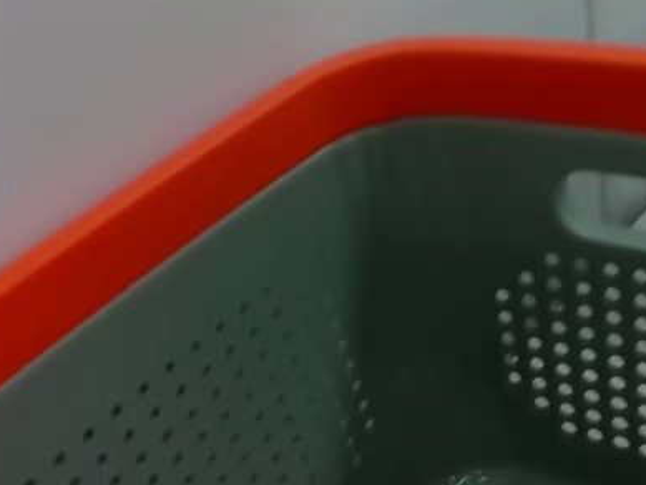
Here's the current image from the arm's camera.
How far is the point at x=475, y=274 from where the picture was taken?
34.9cm
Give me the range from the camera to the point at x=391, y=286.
35.3cm
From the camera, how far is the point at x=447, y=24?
37.6cm
